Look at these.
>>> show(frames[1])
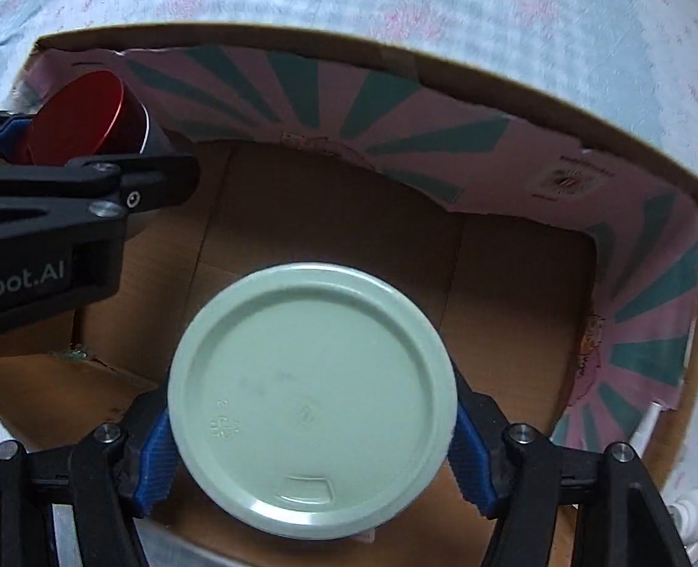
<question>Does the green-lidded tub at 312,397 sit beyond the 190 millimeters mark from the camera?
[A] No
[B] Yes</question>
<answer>A</answer>
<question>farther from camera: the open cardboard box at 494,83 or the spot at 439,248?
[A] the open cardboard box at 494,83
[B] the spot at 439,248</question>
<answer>B</answer>
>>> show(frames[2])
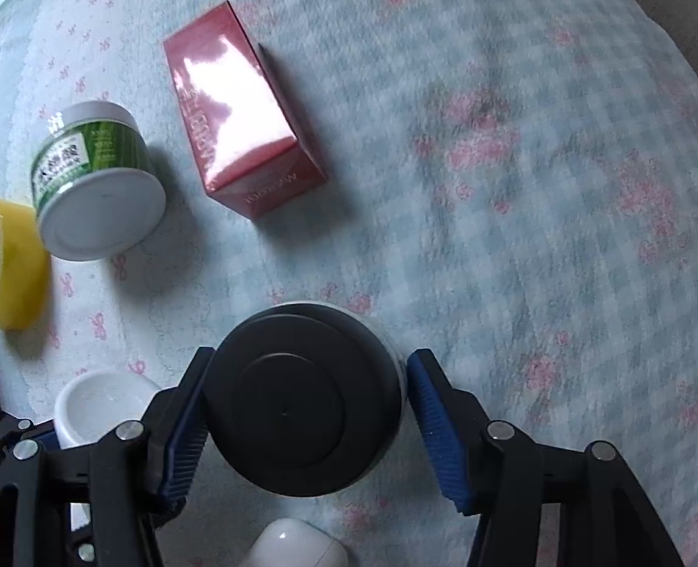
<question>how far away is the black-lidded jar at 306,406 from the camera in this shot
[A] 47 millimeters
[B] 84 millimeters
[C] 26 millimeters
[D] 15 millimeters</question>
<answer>B</answer>
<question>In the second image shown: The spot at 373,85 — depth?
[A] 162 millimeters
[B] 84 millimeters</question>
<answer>A</answer>
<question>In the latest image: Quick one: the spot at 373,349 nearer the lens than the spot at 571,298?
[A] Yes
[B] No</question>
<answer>A</answer>
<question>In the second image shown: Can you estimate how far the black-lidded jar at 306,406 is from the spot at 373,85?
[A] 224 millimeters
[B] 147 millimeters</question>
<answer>B</answer>
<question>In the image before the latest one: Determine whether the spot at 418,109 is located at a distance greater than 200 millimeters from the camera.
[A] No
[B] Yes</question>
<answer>A</answer>
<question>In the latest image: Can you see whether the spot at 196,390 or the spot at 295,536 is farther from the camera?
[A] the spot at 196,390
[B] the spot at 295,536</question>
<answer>B</answer>
